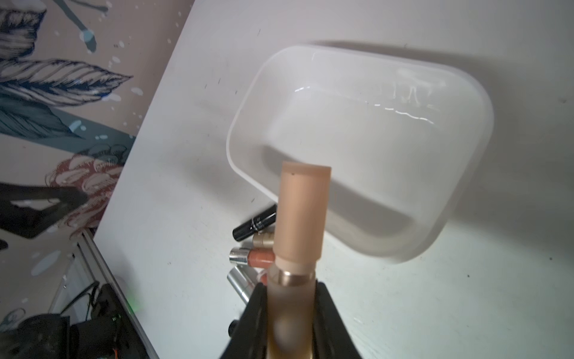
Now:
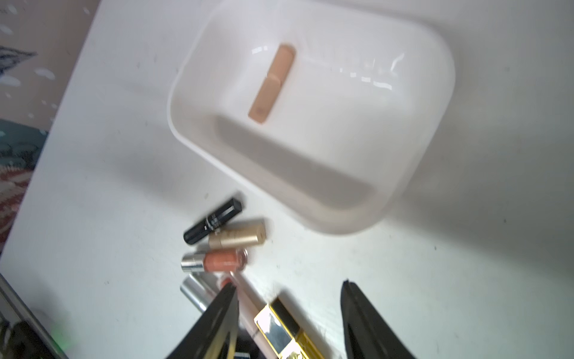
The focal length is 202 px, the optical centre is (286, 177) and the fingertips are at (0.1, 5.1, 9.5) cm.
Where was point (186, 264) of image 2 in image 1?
[233, 257]
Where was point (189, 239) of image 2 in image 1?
[236, 235]
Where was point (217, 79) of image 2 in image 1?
[266, 115]
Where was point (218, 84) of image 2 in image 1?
[266, 119]
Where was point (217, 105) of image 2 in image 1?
[264, 137]
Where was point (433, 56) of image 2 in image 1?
[470, 98]
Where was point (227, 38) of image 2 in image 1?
[276, 83]
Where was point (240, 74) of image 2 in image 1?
[285, 109]
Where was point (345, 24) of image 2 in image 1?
[382, 69]
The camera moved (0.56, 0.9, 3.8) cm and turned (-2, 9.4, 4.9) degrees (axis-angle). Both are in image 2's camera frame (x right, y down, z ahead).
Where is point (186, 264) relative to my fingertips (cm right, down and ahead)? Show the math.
Match in image 1: (233, 257)
Lens distortion: small
Without the rotation = (233, 257) rotated by (2, -9.4, -4.9) degrees = (204, 259)
Shift in x = 204 - 186 = 18 px
Pixels from centre = 204 - 286 = -82 px
Depth = (focal length × move right - pixels from centre × move ahead) / shift = (202 × 0.56 - (-82) × 3.8) / 18 = (113.12 - (-311.6)) / 18 = 424.72 / 18 = 23.6 cm
Right of the camera ≈ -11.8 cm
Down from the camera ≈ 9.5 cm
Offset = (right, down, depth) - fingertips = (-11.8, 9.5, 23.6) - (0.1, 5.1, 9.5) = (-11.9, 4.4, 14.1) cm
Would closing now pinch that exact spot? no
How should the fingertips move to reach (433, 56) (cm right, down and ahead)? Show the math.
Match in image 1: (470, 98)
Lens distortion: small
Without the rotation = (470, 98) rotated by (2, -9.4, -4.9) degrees = (412, 87)
Shift in y = 87 - 56 = 31 px
Pixels from centre = 87 - 177 = -90 px
Depth = (focal length × move down - pixels from centre × move ahead) / shift = (202 × 0.9 - (-90) × 3.8) / 31 = (181.8 - (-342)) / 31 = 523.8 / 31 = 16.9 cm
Right of the camera ≈ 12.3 cm
Down from the camera ≈ -9.5 cm
Offset = (right, down, depth) - fingertips = (12.3, -9.5, 16.9) - (0.1, 5.1, 9.5) = (12.2, -14.6, 7.4) cm
Would closing now pinch that exact spot? no
